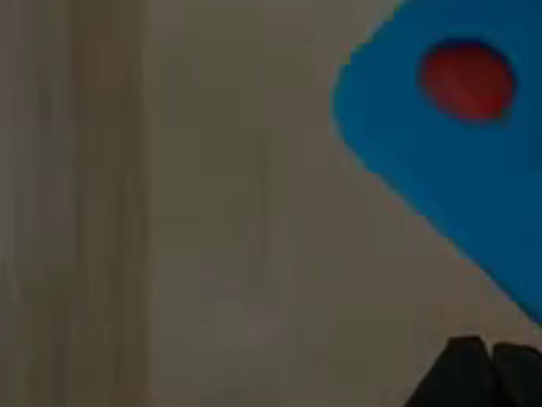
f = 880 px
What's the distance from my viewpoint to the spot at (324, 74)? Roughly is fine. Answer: I'd say 14 cm.
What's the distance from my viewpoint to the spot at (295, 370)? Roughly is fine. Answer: I'd say 13 cm.
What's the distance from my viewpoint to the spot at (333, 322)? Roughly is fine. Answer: I'd say 14 cm.
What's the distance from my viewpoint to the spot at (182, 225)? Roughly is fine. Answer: I'd say 13 cm.
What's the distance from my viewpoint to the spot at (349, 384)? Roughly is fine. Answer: I'd say 13 cm.
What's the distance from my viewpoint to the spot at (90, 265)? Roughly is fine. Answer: I'd say 13 cm.
